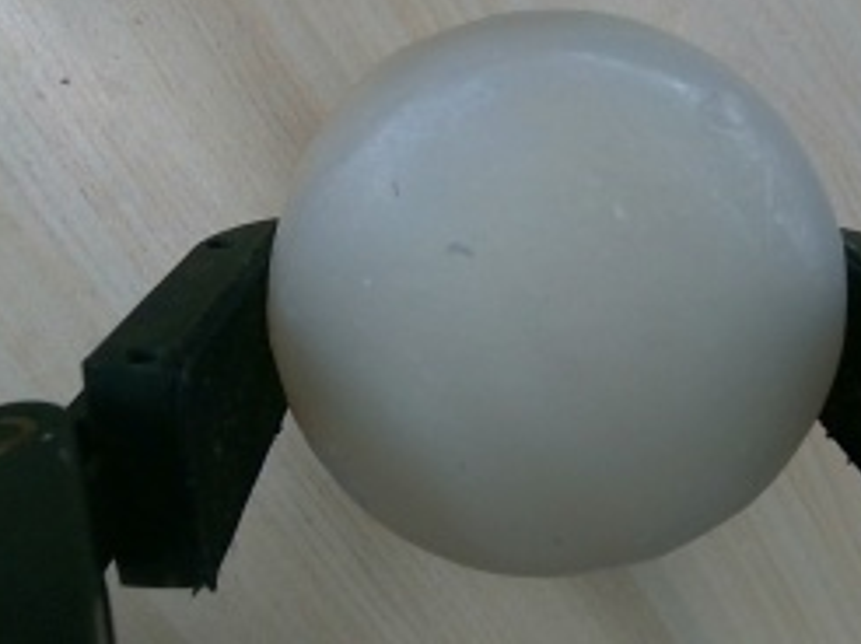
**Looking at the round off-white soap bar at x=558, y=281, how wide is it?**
Width-wise, the round off-white soap bar at x=558, y=281 comes in at 6.1 centimetres.

